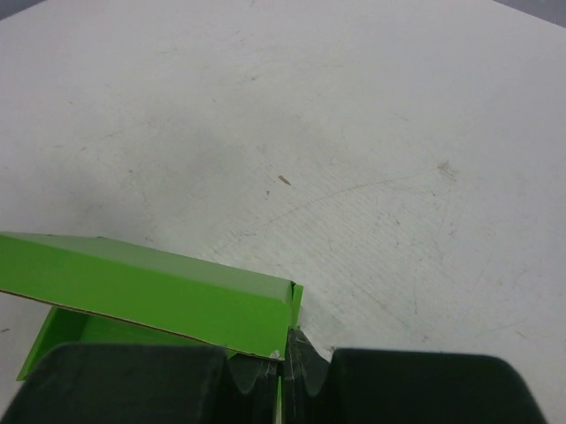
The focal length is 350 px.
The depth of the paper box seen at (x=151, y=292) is 10.5 centimeters.
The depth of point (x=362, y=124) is 30.0 centimeters.
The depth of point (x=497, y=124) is 29.7 centimeters.
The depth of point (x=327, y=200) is 25.9 centimeters.
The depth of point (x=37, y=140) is 29.7 centimeters.
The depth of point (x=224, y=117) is 30.8 centimeters.
